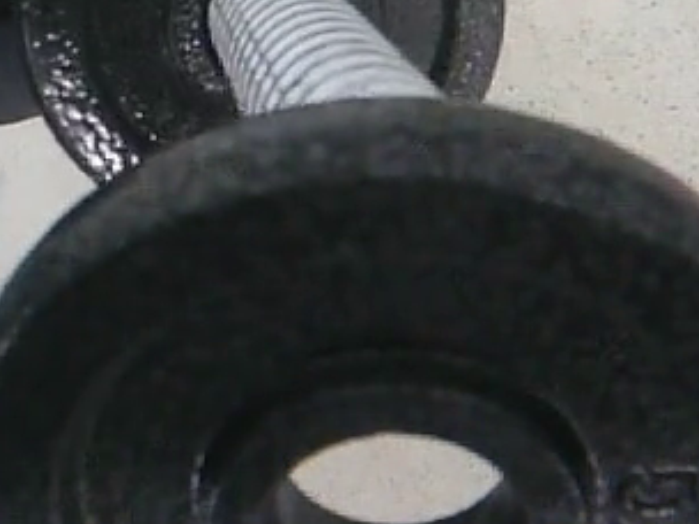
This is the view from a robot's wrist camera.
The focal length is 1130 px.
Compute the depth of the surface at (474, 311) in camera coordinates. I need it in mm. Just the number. 91
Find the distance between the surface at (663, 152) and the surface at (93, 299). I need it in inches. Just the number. 9
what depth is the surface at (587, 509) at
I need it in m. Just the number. 0.10
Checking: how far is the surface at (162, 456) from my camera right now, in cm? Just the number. 10
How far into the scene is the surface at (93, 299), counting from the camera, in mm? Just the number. 92
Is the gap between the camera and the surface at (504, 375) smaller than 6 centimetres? no
